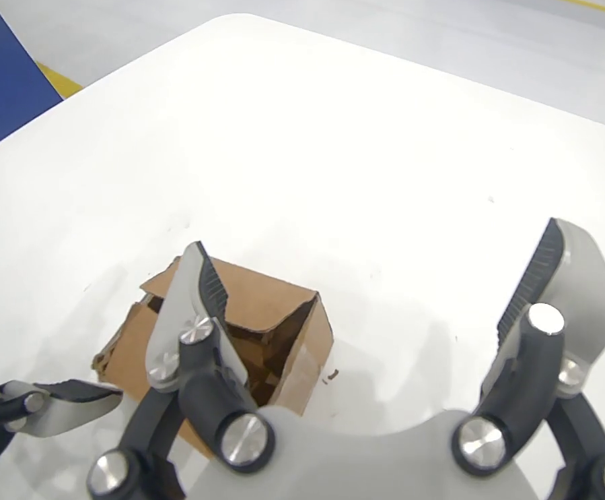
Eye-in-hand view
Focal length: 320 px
[INFO] farther one between the point at <403, 47> and the point at <47, 15>: The point at <47, 15>
[INFO] farther one between the point at <596, 103> and the point at <438, 122>: The point at <596, 103>
[INFO] farther one between the point at <496, 65> and the point at <429, 33>: The point at <429, 33>
[INFO] depth of the point at <495, 239>: 0.25 m
[INFO] dist the point at <495, 239> to the point at <496, 65>: 1.75 m
[INFO] the point at <596, 103> ↔ the point at <429, 33> distance: 0.98 m
